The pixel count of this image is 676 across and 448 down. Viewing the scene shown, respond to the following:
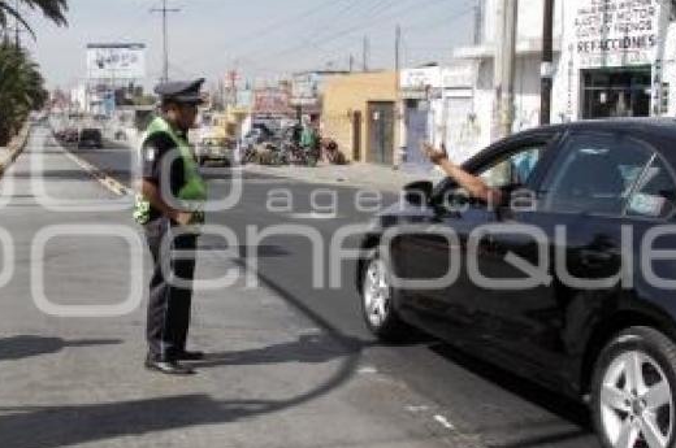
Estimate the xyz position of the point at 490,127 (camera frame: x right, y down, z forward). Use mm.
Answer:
(4194, -2645, 32330)

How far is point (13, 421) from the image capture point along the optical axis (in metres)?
5.90

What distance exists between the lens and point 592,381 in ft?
17.7

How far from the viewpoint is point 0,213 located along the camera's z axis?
733 inches

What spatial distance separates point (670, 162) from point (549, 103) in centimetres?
2028

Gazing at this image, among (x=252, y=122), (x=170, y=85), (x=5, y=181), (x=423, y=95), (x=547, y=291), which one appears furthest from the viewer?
(x=252, y=122)

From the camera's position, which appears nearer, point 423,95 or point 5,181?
point 5,181

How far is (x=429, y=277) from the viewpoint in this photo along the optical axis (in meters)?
7.10

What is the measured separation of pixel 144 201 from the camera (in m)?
6.94

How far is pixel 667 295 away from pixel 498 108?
20949mm

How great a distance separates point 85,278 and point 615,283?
22.6ft

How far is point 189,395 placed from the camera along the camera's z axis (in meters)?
6.50

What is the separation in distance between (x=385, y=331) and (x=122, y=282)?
148 inches

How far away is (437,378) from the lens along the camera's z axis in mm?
6982

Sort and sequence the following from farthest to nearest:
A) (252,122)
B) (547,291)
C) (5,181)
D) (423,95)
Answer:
(252,122) → (423,95) → (5,181) → (547,291)

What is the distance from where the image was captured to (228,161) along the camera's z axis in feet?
154

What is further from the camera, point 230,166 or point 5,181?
point 230,166

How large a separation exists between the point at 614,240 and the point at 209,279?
6.43m

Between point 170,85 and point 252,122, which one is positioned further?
point 252,122

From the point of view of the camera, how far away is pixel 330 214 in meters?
20.2

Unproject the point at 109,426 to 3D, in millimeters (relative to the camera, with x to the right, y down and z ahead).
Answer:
(-1142, 1015, 5835)

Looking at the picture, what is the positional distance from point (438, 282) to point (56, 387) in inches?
90.5

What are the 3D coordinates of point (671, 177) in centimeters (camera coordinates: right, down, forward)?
(147, -21, 522)
